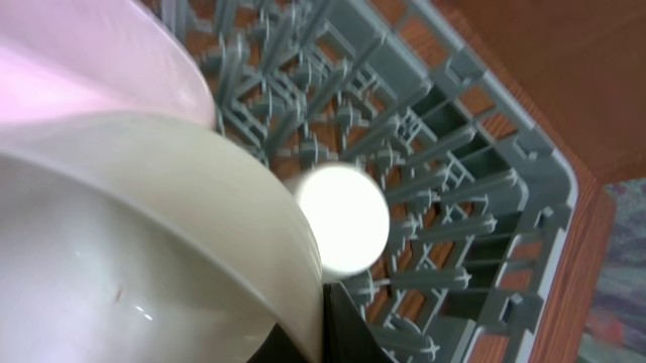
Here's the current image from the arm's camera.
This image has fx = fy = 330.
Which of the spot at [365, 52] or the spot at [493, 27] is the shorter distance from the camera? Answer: spot at [365, 52]
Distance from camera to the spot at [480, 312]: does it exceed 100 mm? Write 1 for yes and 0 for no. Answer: 1
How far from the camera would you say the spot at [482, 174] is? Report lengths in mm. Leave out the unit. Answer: 343
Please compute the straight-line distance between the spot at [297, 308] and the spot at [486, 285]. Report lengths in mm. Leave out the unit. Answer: 253
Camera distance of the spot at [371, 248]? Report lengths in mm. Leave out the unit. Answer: 165
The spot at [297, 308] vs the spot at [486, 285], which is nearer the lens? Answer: spot at [297, 308]
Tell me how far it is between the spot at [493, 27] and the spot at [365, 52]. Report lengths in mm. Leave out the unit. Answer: 290
